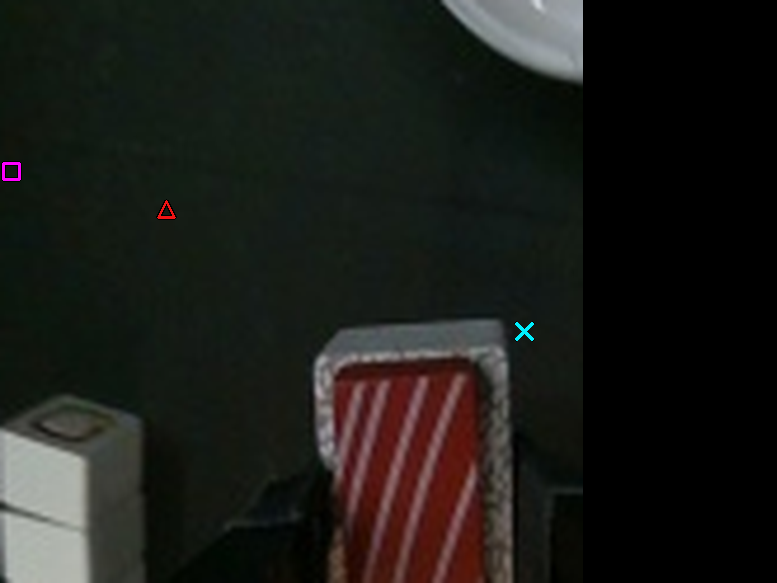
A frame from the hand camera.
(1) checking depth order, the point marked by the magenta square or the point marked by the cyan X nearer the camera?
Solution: point marked by the cyan X
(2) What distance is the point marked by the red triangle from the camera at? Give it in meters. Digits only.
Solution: 0.268
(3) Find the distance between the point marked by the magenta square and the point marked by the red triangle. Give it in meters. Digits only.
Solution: 0.068
